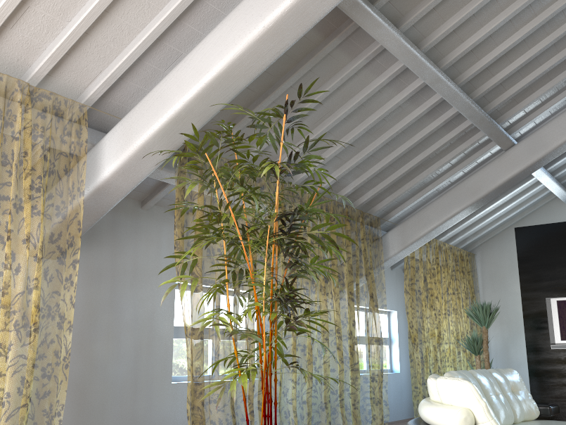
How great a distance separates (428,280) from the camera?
690 inches

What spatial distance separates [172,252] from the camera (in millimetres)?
5958

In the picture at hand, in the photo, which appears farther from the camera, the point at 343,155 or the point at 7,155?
the point at 7,155

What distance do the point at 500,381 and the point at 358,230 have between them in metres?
6.75

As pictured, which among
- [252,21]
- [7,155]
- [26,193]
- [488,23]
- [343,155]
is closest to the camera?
[252,21]

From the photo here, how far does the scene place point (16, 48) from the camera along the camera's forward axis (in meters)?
3.83

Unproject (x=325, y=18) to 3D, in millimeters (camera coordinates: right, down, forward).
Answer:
(314, -1444, 4622)

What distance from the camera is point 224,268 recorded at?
29.7 feet

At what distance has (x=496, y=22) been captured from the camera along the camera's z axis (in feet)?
17.7

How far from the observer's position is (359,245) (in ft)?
39.5

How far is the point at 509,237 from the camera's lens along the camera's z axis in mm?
10155

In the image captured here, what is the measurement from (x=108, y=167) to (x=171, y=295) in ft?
6.40

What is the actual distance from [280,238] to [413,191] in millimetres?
4370

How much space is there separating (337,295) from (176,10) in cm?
982

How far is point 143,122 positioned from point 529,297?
6072mm

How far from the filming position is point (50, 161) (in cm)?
947

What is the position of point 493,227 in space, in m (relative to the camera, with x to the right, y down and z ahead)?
(3.42, 0.24, 10.10)

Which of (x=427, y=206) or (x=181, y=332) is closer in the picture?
(x=181, y=332)

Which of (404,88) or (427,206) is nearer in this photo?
(404,88)

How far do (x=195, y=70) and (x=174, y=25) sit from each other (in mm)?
446

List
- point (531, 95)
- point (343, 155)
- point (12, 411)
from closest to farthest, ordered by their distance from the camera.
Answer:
point (343, 155) → point (531, 95) → point (12, 411)

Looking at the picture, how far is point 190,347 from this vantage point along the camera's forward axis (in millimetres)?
11173

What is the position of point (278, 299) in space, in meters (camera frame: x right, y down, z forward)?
(-0.02, 0.49, 3.56)
